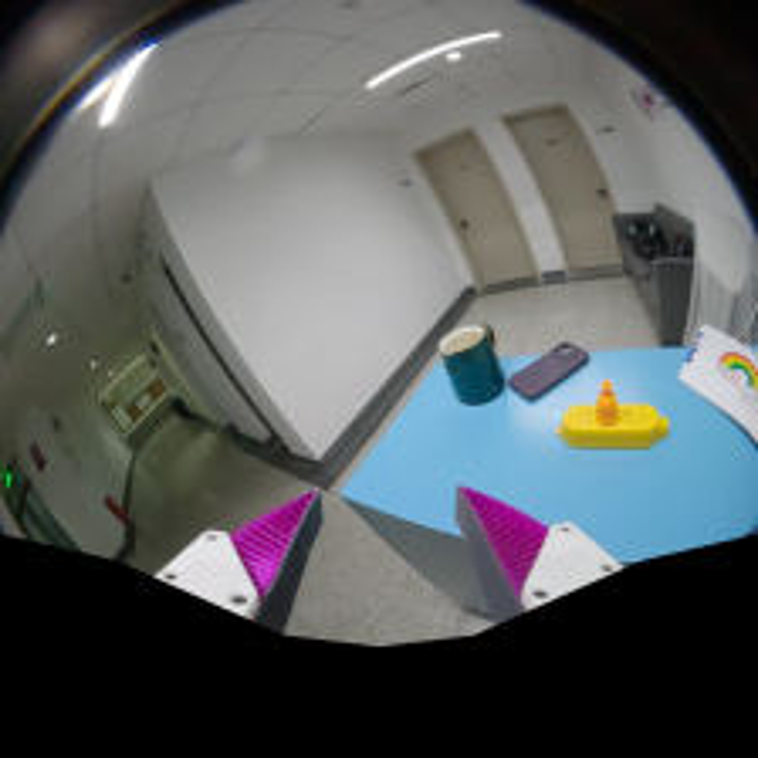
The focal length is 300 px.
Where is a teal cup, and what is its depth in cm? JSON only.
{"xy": [472, 363], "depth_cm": 48.0}
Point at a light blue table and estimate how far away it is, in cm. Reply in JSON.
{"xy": [509, 458], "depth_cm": 38.4}
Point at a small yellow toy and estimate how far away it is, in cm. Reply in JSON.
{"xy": [610, 414], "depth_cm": 28.8}
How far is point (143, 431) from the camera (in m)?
4.869
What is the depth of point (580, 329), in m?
1.920
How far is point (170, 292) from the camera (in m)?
1.796
